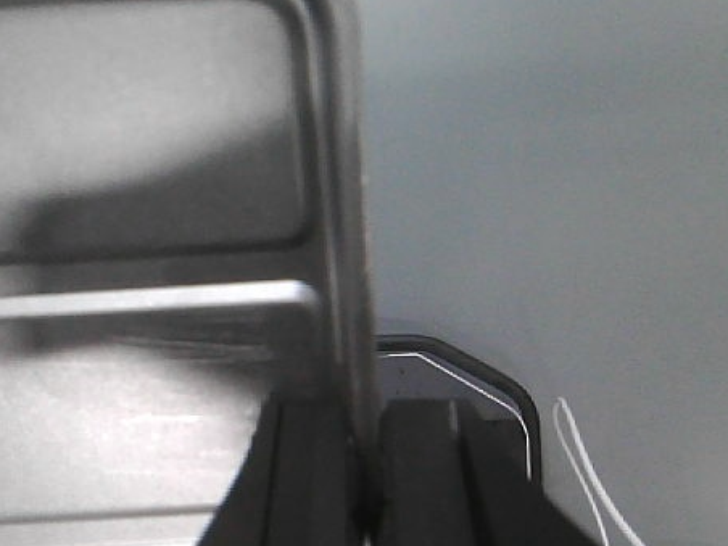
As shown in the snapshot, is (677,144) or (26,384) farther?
(677,144)

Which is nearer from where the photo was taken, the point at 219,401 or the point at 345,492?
the point at 345,492

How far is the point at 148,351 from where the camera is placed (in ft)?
0.481

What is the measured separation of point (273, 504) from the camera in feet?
0.300

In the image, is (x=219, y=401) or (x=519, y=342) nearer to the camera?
(x=219, y=401)

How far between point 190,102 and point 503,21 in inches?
33.22

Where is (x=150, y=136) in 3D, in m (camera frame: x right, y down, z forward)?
(-0.038, -0.024, 0.141)

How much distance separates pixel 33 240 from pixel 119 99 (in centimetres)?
3.1

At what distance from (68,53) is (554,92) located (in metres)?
0.822

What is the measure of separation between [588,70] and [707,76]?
134 mm

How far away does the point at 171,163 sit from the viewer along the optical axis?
0.466ft

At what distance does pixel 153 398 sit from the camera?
5.89 inches

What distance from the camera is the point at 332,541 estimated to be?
8.5cm

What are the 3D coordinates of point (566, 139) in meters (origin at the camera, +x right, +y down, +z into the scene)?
(0.228, -0.151, 0.892)

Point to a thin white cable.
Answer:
(599, 524)

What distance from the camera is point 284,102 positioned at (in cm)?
12.8

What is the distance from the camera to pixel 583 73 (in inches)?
35.19

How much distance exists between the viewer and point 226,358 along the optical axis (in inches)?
5.74
